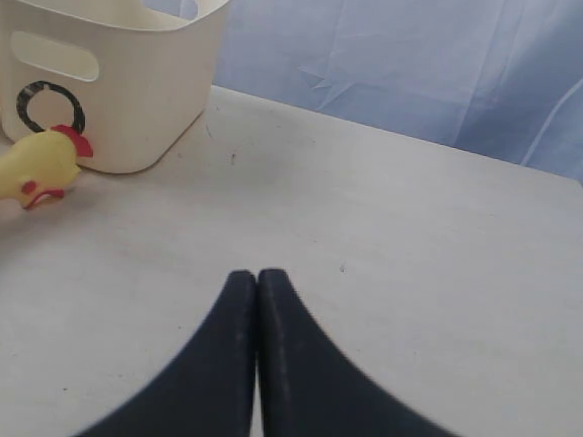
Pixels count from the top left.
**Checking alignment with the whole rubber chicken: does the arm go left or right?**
To reach the whole rubber chicken, the hand has to go left.

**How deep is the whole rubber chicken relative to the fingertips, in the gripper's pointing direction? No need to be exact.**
The whole rubber chicken lies ahead of the gripper tips, along the gripper axis, by 0.26 m.

